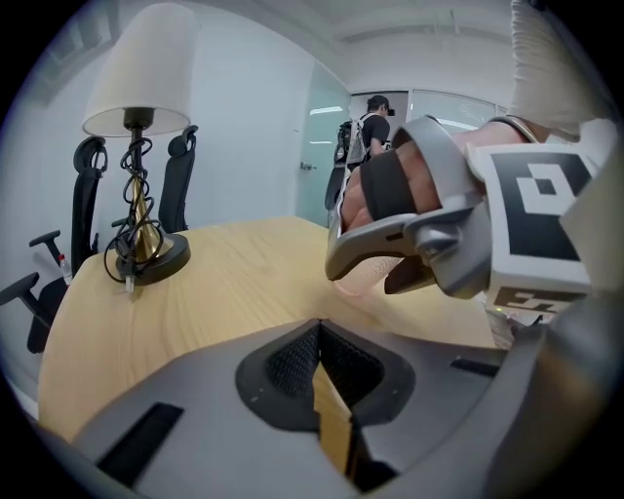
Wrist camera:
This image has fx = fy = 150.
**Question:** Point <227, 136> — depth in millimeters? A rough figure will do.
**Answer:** Point <227, 136> sits about 935 mm away.

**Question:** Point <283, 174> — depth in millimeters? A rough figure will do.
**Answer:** Point <283, 174> sits about 1499 mm away.

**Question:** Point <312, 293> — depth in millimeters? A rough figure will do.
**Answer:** Point <312, 293> sits about 192 mm away.

